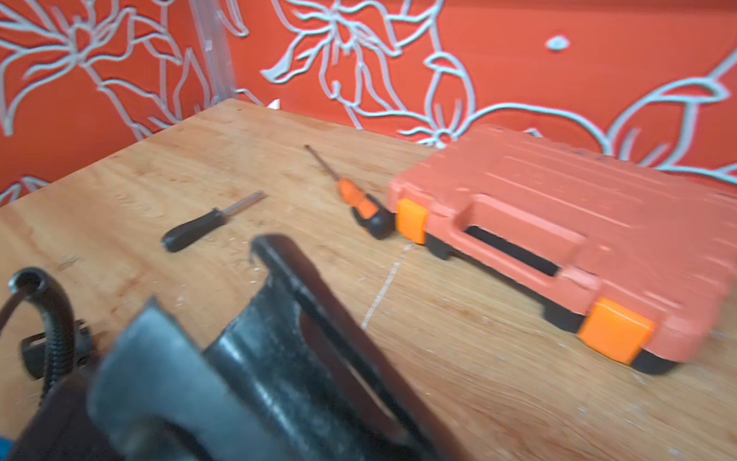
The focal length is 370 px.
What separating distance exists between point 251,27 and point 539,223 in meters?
0.631

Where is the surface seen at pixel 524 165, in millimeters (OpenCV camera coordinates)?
(160, -62, 412)

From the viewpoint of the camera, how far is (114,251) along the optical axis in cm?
40.8

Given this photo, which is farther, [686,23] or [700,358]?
[686,23]

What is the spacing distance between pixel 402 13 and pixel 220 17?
0.406 meters

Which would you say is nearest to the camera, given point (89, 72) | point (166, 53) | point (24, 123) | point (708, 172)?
point (708, 172)

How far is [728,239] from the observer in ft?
1.042

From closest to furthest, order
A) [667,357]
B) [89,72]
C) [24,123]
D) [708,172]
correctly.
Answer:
1. [667,357]
2. [708,172]
3. [24,123]
4. [89,72]

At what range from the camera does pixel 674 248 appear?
31.0cm

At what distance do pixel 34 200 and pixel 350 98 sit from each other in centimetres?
52.3

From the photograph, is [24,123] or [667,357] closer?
[667,357]

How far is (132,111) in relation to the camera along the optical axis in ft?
2.187

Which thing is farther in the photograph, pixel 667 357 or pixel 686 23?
pixel 686 23

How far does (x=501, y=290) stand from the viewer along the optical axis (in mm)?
358

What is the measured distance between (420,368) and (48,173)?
67.4cm

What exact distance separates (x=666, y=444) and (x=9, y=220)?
2.426 feet

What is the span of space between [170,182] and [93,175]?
0.485 feet

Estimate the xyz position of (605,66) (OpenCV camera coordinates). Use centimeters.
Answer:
(26.1, -16.8, 46.1)

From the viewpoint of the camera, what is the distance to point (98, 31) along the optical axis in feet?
1.934

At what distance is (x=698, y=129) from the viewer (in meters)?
0.444

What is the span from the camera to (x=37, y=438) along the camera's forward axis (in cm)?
6.1

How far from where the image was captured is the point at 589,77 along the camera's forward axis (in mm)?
473

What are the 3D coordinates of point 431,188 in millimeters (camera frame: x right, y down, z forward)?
(61, -39, 388)
